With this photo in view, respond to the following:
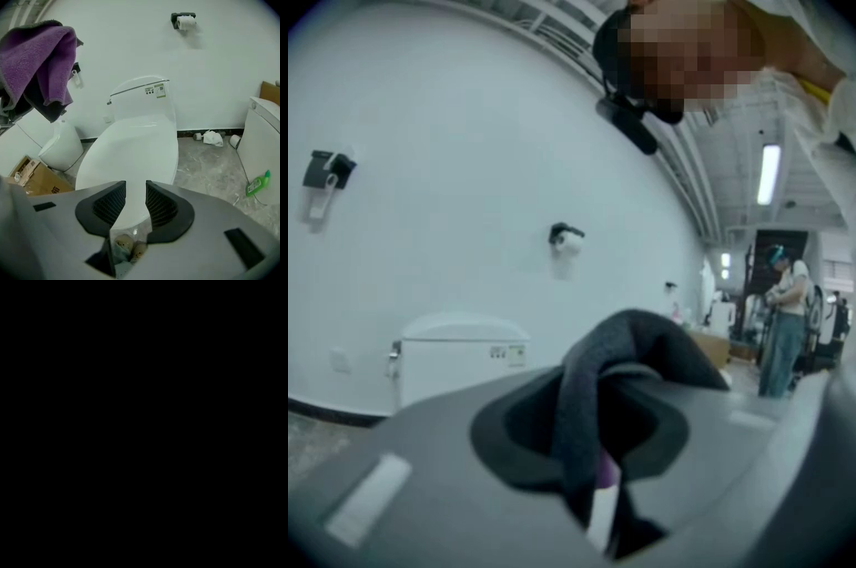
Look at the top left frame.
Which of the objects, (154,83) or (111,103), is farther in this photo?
(111,103)

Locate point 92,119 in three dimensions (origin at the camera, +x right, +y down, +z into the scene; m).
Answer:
(-0.642, -0.275, 1.010)

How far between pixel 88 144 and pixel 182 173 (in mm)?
1445

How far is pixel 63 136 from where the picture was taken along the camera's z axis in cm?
80.5

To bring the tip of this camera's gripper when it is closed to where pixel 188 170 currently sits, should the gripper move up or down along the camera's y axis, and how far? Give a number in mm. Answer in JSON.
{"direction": "down", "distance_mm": 180}

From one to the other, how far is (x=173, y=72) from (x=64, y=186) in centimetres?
127.8

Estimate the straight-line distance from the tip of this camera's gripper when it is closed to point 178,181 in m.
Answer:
0.570

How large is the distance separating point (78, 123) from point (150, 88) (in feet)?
4.115

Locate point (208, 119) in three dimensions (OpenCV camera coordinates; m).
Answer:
(0.676, -0.207, 0.675)

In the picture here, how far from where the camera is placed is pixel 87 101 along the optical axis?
2.741 ft

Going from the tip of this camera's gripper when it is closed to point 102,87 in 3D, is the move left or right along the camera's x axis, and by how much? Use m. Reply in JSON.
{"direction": "left", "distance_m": 0.356}

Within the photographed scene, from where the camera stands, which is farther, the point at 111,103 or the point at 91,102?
the point at 91,102

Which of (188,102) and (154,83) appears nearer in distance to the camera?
(154,83)

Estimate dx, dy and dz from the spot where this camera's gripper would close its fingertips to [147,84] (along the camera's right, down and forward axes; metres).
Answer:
(0.058, -0.353, 0.291)

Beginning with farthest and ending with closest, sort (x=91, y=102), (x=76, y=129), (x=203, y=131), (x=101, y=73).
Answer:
(x=76, y=129) > (x=91, y=102) > (x=203, y=131) > (x=101, y=73)

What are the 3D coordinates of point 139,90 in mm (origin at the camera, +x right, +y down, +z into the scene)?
(-2, -278, 425)

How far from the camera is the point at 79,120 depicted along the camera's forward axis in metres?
1.072

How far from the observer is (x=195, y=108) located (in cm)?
65.6

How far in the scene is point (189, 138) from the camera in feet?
2.766

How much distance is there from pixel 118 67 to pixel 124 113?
18.67 inches

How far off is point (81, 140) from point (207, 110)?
189.8 centimetres

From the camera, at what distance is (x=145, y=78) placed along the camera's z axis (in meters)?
0.386

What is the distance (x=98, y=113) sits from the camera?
925 mm

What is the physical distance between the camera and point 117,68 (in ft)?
1.891

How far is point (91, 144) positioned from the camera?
1.279 meters

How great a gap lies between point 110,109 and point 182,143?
856 millimetres

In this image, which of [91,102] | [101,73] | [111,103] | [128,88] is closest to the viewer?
[128,88]
